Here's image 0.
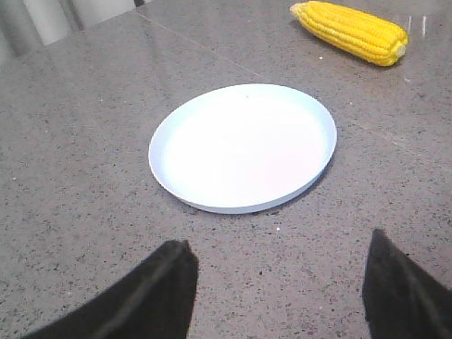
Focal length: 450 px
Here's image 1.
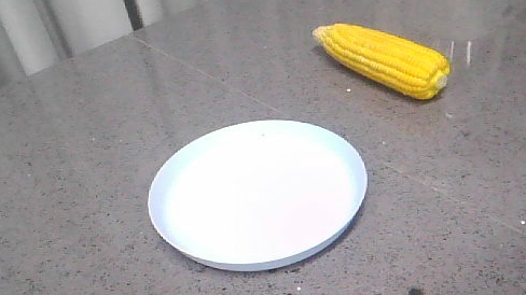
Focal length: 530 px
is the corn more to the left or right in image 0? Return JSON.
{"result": "right"}

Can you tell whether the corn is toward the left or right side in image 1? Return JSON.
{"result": "right"}

